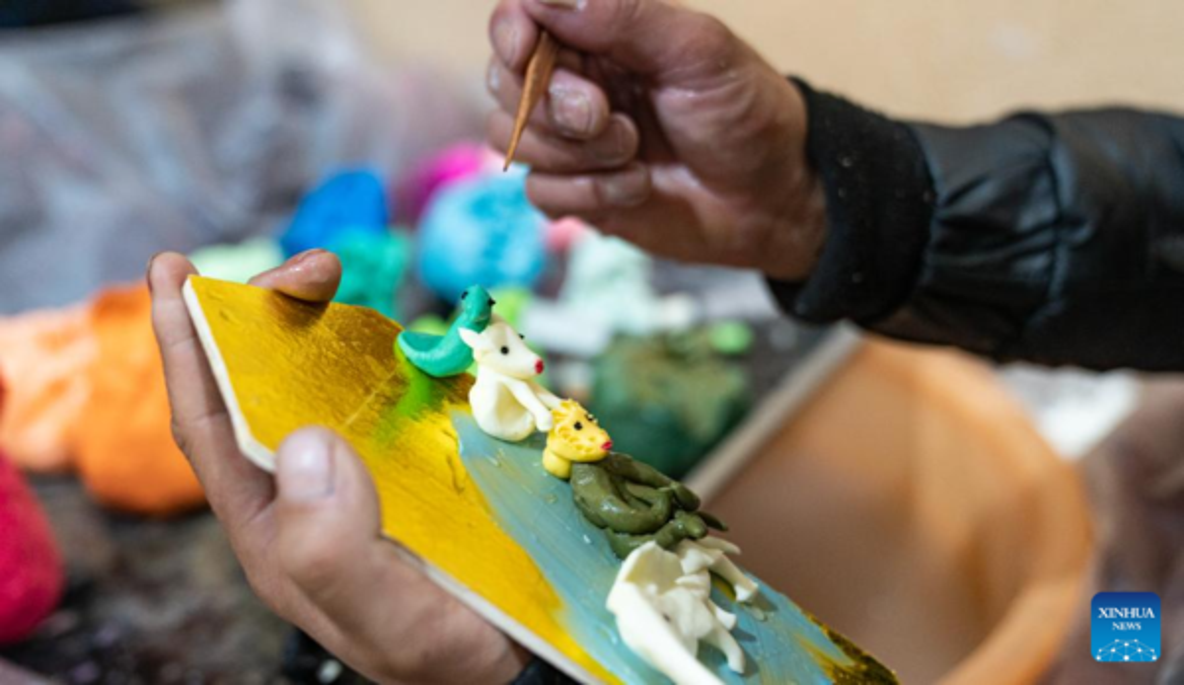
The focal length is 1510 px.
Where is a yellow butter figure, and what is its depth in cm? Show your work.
Location: (573, 439)
Edge pixels: (559, 476), (585, 409)
Size in the image = sqrt((585 - 559)^2 + (476 - 409)^2) = 72 px
Real size ≈ 1.9 cm
Depth = focal length * real size / size in the image = 1510 * 1.9 / 72 = 39.8 cm
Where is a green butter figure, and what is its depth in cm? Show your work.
Location: (638, 504)
Edge pixels: (571, 478), (725, 530)
Size in the image = sqrt((725 - 571)^2 + (530 - 478)^2) = 163 px
Real size ≈ 4.3 cm
Depth = focal length * real size / size in the image = 1510 * 4.3 / 163 = 39.8 cm
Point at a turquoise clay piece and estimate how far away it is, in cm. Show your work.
Location: (450, 342)
Edge pixels: (417, 368), (492, 299)
Size in the image = sqrt((492 - 417)^2 + (368 - 299)^2) = 102 px
Real size ≈ 2.8 cm
Depth = focal length * real size / size in the image = 1510 * 2.8 / 102 = 41.5 cm
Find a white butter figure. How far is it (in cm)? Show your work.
Location: (508, 383)
Edge pixels: (488, 326), (525, 437)
Size in the image = sqrt((525 - 488)^2 + (437 - 326)^2) = 117 px
Real size ≈ 3.2 cm
Depth = focal length * real size / size in the image = 1510 * 3.2 / 117 = 41.3 cm
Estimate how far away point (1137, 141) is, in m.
0.632
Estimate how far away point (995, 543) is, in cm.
76.1
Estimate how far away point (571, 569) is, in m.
0.386
